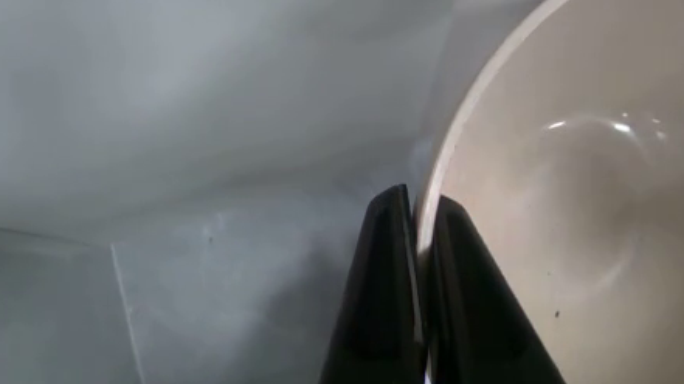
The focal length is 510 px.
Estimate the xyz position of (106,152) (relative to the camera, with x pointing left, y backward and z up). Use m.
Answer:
(0.157, -0.352, 0.026)

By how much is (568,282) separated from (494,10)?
0.18 meters

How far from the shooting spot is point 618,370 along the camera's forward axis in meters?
0.16

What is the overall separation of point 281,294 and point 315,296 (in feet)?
0.15

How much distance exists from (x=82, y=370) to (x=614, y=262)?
1.975 ft

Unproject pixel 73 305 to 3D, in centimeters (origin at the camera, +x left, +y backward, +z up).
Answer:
(30.9, -59.4, -13.2)

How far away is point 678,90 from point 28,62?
254 millimetres

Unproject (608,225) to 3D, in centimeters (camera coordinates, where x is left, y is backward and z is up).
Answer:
(-9.4, -17.2, -1.2)

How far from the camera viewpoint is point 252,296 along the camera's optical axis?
70.0 centimetres

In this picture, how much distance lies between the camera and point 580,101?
6.34 inches

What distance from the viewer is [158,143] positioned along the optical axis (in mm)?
357

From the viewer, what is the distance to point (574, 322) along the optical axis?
0.17m

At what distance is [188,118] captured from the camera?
332 mm

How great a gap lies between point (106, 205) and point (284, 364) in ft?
1.11

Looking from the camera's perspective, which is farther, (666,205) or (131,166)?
(131,166)

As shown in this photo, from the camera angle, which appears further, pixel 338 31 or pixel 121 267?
pixel 121 267

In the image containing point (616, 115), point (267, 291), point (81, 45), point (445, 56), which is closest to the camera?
point (616, 115)

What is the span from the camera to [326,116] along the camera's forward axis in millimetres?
393

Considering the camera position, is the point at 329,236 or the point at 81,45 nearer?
the point at 81,45

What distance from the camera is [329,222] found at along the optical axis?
2.351ft

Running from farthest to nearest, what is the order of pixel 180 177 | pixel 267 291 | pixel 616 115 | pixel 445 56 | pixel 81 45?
pixel 267 291 → pixel 180 177 → pixel 445 56 → pixel 81 45 → pixel 616 115

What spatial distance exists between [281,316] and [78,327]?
244mm

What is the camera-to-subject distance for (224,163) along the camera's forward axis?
1.447ft
